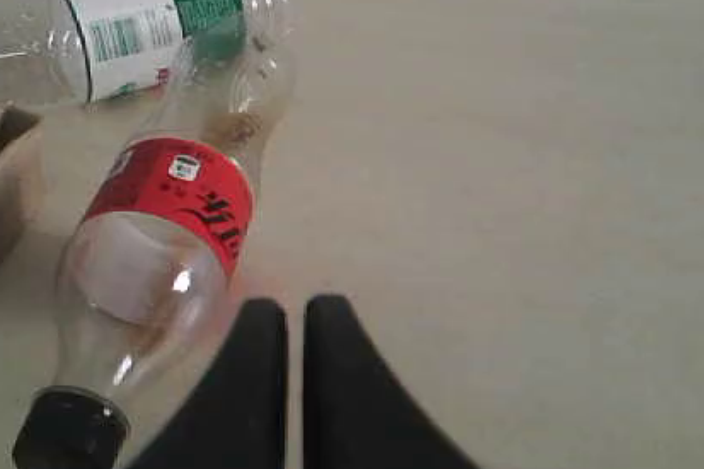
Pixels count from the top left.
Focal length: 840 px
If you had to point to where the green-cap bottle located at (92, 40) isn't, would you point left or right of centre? Right.
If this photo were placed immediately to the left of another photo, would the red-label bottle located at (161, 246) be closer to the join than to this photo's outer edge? No.
